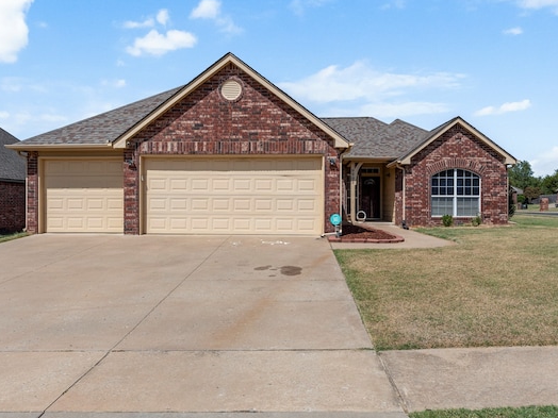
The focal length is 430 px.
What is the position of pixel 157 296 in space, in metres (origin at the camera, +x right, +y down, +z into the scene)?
(-2.03, 1.45, 7.24)

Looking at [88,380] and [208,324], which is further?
[208,324]

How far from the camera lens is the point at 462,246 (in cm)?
1203

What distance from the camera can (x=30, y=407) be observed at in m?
3.67

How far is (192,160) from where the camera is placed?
14848mm

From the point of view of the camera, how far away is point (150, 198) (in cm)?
1494

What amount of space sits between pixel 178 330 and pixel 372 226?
1430 centimetres

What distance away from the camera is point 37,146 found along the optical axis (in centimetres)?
1501

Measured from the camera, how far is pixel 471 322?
5561 mm

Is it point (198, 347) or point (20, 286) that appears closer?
point (198, 347)

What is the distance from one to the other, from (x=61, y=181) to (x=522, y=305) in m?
14.9

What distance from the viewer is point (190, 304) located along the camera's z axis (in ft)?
22.0

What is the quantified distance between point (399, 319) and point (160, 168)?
11179 mm

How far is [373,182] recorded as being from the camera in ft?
74.1

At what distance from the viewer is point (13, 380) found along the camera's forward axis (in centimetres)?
421

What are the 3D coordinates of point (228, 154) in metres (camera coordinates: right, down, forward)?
(-1.70, -1.82, 14.60)

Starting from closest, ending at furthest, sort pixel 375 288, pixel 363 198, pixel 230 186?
pixel 375 288, pixel 230 186, pixel 363 198

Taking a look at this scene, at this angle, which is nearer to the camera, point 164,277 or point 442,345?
point 442,345

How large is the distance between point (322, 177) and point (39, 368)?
11148 mm

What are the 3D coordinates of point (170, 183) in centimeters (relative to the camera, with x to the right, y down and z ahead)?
(-371, -88, 1493)

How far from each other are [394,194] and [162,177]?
10.6 metres

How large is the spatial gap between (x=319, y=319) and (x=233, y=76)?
10705 millimetres

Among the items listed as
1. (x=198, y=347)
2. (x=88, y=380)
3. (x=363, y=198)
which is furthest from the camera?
(x=363, y=198)
